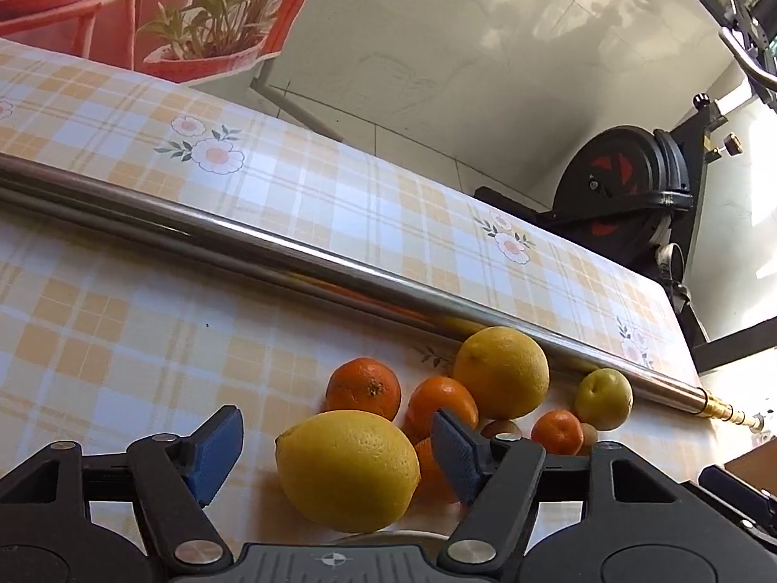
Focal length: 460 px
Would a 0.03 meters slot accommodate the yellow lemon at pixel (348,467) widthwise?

No.

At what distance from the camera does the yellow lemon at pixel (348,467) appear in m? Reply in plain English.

The depth at the yellow lemon at pixel (348,467) is 0.172 meters.

